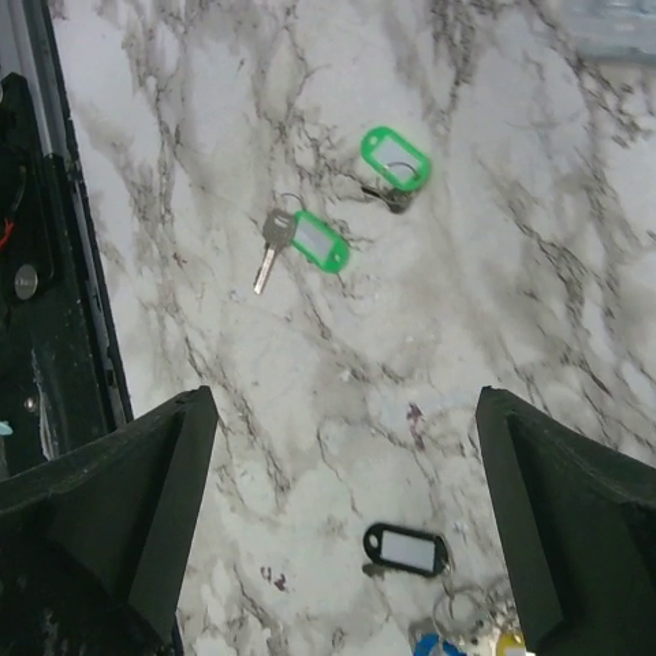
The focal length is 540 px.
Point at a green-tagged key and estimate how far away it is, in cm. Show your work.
Position in the image: (316, 239)
Edges: (305, 256), (330, 229)
Size in the image = sqrt((330 - 305)^2 + (256 - 229)^2) = 37 px
Physical size ≈ 2.2 cm
Depth = focal length * physical size / size in the image = 540 * 2.2 / 37 = 32.1 cm
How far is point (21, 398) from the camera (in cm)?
44.3
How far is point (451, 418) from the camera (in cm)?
27.7
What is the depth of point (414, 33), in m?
0.30
